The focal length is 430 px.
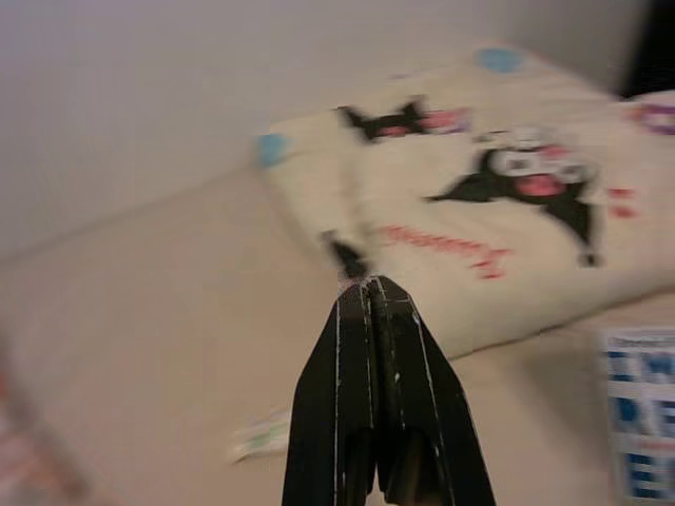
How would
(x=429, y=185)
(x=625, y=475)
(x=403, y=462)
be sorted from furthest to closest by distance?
(x=429, y=185), (x=625, y=475), (x=403, y=462)

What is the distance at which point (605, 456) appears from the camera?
44.4 centimetres

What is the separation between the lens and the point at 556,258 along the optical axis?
0.514m

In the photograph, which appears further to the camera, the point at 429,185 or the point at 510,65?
the point at 510,65

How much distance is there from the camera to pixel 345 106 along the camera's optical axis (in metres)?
0.907

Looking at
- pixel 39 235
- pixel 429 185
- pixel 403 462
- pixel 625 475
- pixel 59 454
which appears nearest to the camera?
pixel 403 462

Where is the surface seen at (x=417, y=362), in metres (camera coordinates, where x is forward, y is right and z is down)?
(0.074, 0.012, 0.018)

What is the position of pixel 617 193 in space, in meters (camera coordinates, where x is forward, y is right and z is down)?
(0.558, 0.351, -0.081)

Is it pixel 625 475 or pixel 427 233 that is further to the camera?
pixel 427 233

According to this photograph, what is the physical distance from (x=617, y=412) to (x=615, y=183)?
0.941 feet

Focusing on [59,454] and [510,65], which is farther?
[510,65]

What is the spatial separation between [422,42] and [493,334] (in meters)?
0.695

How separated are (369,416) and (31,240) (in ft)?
3.259

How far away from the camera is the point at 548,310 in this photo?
1.717ft

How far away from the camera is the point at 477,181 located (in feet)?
2.028

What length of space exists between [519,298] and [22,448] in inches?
21.11

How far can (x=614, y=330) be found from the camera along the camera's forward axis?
0.545 meters

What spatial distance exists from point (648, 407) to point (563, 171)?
30.6 cm

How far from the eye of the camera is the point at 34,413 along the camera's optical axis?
21.06 inches

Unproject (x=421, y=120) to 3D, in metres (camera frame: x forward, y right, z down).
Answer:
(0.869, 0.155, -0.272)

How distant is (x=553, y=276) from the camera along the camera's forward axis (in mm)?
510

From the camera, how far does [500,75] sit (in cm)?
91.9

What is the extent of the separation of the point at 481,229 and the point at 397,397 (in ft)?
1.653
